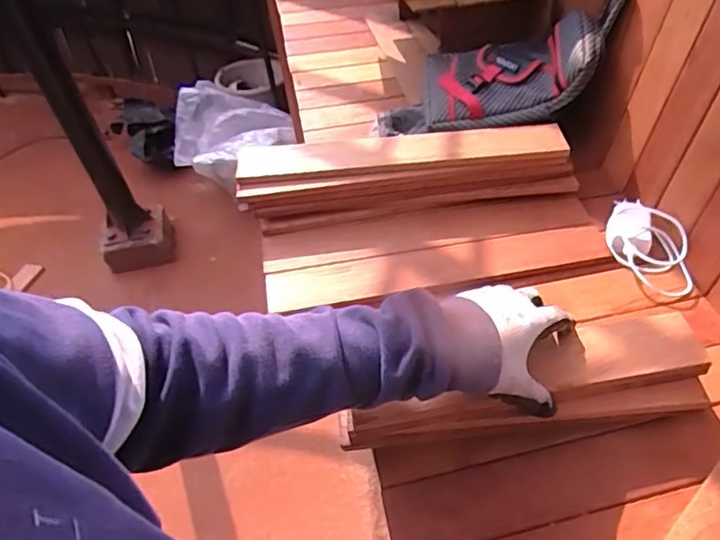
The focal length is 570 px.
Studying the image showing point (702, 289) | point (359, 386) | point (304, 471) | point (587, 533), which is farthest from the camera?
point (304, 471)

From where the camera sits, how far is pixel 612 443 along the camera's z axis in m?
0.52

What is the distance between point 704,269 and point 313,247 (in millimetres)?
472

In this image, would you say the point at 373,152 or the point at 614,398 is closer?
the point at 614,398

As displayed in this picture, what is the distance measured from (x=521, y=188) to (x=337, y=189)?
0.792ft

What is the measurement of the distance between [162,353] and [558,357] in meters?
0.33

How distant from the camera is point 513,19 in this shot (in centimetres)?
89.5

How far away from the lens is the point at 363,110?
3.176ft

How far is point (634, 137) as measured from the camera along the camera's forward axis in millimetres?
727

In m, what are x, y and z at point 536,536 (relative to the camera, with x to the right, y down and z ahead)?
(0.153, 0.230, 0.467)

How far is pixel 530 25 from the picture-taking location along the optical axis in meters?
0.90

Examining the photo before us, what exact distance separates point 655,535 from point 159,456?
0.40m

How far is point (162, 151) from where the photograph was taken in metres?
2.36

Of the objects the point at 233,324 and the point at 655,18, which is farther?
the point at 655,18

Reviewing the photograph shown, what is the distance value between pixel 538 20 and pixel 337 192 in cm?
46.0

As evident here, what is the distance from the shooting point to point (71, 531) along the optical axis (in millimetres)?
220

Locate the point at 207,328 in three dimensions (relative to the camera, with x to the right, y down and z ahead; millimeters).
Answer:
(-102, 41, 405)

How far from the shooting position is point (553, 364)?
1.636 feet

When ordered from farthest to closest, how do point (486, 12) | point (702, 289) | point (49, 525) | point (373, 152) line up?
point (486, 12)
point (373, 152)
point (702, 289)
point (49, 525)

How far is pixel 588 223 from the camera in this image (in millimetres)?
713

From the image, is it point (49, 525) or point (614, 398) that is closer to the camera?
point (49, 525)

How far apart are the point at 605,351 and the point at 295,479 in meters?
1.06

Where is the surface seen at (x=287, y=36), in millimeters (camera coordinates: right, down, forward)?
(-140, -477, 1213)
